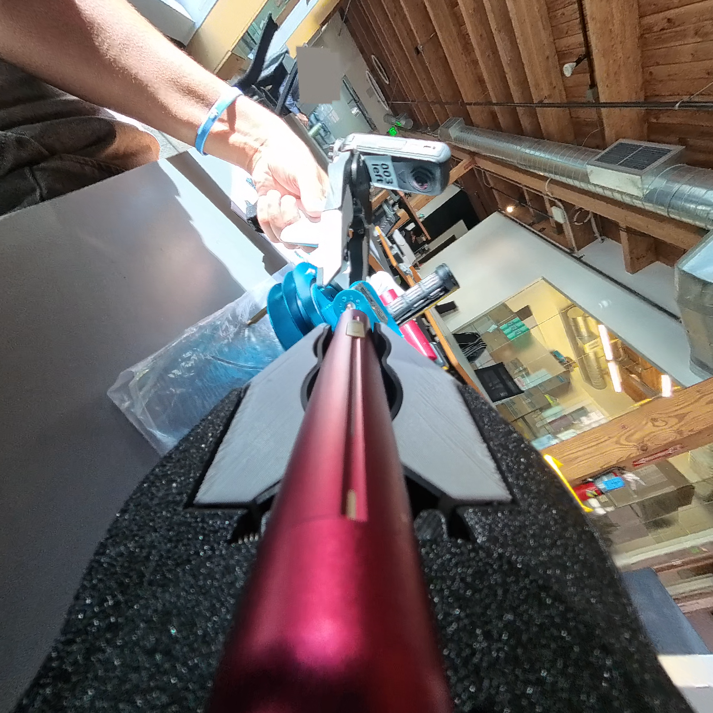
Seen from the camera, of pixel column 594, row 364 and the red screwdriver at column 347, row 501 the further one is pixel column 594, row 364.
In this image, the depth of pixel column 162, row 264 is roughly 22 cm.
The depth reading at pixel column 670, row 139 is 301 cm.
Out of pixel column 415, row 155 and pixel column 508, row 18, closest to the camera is pixel column 415, row 155.
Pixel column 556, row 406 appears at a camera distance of 404 cm.
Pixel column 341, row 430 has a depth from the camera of 6 cm.
